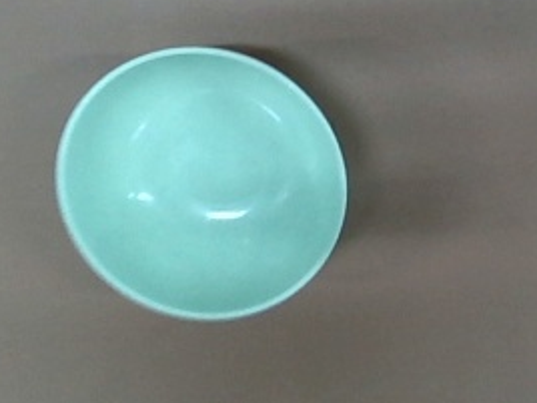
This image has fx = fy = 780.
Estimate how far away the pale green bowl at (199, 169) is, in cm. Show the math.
Actual span ≈ 13.6 cm
Opposite edges: (57, 184), (345, 184)
Span in pixels = 345 − 57 = 288 px
Distance = focal length × actual span / span in pixels = 780 × 13.6 / 288 = 36.8 cm
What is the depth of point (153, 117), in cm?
38.5
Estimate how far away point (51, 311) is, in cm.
43.9
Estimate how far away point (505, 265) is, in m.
0.427
